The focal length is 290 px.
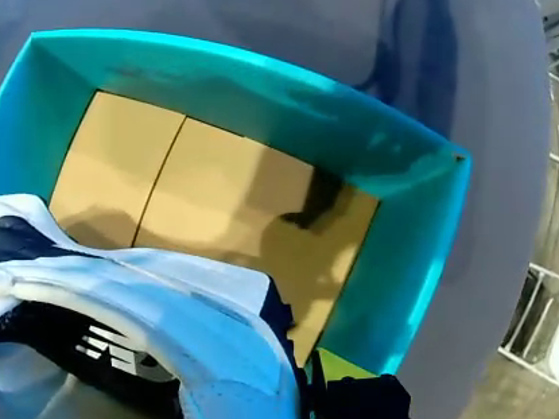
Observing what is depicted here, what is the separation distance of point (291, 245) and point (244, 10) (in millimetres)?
296

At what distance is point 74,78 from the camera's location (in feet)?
0.771

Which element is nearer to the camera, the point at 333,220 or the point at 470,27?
the point at 333,220

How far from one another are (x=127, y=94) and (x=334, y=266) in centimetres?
28.9

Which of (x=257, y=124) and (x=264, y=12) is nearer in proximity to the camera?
(x=257, y=124)

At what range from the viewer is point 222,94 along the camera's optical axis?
19.4cm

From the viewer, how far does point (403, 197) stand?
0.207 metres

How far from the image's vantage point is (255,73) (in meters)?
0.147

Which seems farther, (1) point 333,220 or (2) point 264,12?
(2) point 264,12

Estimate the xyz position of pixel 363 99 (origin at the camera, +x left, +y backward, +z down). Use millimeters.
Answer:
(-42, -134, -57)

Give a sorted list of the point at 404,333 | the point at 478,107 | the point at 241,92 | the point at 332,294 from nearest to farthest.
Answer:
1. the point at 404,333
2. the point at 241,92
3. the point at 332,294
4. the point at 478,107

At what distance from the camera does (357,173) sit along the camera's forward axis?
0.232 m

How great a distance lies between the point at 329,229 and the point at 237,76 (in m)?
0.162

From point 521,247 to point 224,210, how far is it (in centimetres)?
36.3

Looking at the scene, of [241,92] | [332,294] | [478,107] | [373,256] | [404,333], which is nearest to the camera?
[404,333]

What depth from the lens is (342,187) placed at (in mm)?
267

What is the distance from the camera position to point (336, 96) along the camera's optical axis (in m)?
0.138

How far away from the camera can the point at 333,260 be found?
0.856 feet

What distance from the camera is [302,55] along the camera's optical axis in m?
0.287

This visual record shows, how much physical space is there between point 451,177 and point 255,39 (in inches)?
10.52

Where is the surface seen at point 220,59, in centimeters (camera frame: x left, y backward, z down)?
(3.4, -14.5, -8.6)

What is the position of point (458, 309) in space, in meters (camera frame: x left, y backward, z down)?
(-0.201, -0.259, 0.107)

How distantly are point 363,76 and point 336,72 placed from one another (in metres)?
0.030
